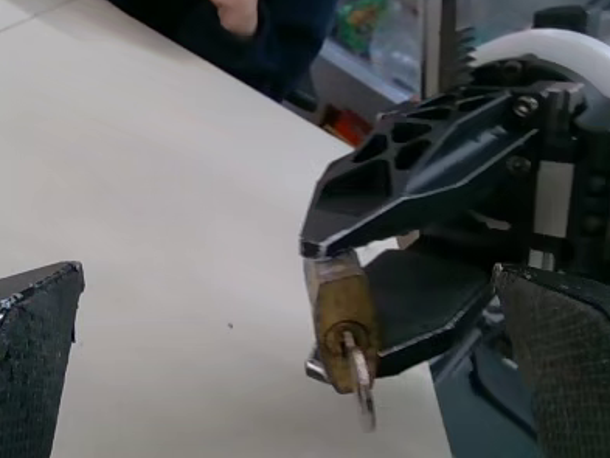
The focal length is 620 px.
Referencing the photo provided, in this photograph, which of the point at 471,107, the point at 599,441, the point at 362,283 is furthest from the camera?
the point at 471,107

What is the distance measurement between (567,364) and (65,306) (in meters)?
0.072

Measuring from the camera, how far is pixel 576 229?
0.150 meters

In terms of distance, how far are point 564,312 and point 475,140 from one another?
6.1cm

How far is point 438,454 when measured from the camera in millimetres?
336

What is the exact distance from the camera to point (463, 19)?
16.9 centimetres

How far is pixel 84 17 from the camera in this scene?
539 mm

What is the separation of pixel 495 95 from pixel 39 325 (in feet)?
0.378

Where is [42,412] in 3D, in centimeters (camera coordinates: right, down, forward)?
(-3.5, 2.5, 7.8)

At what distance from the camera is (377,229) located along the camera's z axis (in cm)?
12.0

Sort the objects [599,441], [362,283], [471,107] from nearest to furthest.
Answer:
[599,441] < [362,283] < [471,107]

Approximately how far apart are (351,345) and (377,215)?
0.025 meters

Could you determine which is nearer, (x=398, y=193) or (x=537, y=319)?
(x=537, y=319)

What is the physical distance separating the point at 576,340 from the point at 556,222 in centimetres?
7.3

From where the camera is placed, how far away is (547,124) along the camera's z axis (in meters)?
0.147

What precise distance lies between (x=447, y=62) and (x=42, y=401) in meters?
0.134

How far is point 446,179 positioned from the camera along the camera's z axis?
0.130m

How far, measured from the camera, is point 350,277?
11.5 centimetres

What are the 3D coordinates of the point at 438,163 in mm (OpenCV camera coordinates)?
(27, -13, 131)

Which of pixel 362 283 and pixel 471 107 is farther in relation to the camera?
pixel 471 107

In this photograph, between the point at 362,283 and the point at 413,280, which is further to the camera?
the point at 413,280

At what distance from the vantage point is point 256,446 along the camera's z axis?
0.262m

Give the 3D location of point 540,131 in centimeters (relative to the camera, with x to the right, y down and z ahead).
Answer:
(5.4, -2.3, 14.8)
